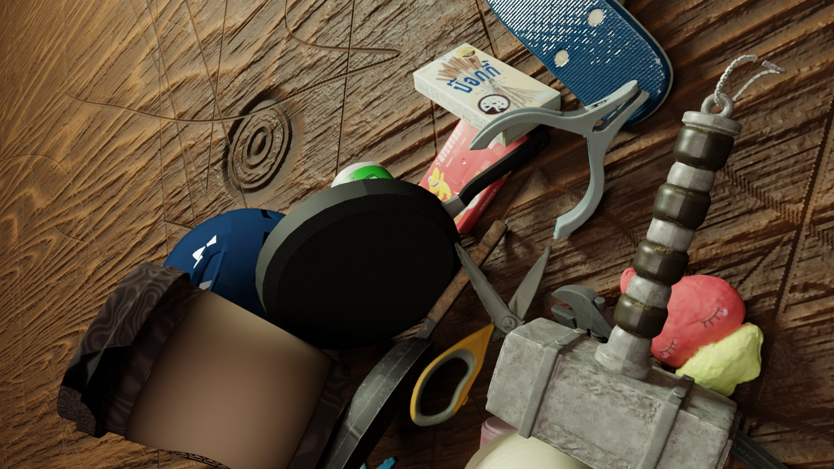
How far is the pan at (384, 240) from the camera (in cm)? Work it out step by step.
Opposite edges: (270, 321), (546, 133)
True size ≈ 35.6 cm
Apparent size = √((546 − 270)² + (321 − 133)²) = 334 px
Focal length ≈ 600 px
Depth = focal length × true size / apparent size = 600 × 35.6 / 334 = 64.0 cm
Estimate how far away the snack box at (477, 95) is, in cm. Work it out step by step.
Opposite edges: (427, 64), (537, 125)
True size ≈ 13.5 cm
Apparent size = √((537 − 427)² + (125 − 64)²) = 126 px
Depth = focal length × true size / apparent size = 600 × 13.5 / 126 = 64.3 cm
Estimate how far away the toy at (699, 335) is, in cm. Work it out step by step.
Opposite edges: (662, 327), (760, 370)
True size ≈ 9.1 cm
Apparent size = √((760 − 662)² + (370 − 327)²) = 107 px
Depth = focal length × true size / apparent size = 600 × 9.1 / 107 = 51.0 cm
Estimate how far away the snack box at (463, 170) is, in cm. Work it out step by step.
Opposite edges: (525, 135), (462, 233)
True size ≈ 13.3 cm
Apparent size = √((525 − 462)² + (233 − 135)²) = 117 px
Depth = focal length × true size / apparent size = 600 × 13.3 / 117 = 68.2 cm
